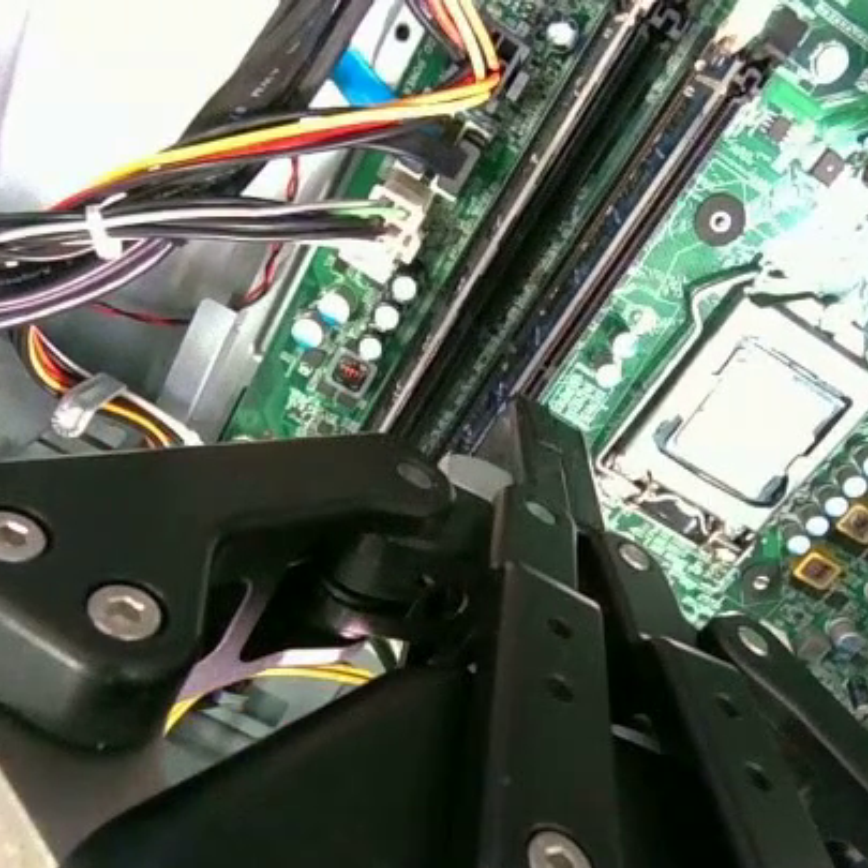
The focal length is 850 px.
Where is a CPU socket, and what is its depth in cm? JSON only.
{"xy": [759, 397], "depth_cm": 21.8}
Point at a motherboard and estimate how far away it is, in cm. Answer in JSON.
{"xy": [836, 309], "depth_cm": 20.7}
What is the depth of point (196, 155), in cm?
15.3
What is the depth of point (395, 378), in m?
0.21
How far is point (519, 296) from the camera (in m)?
0.21
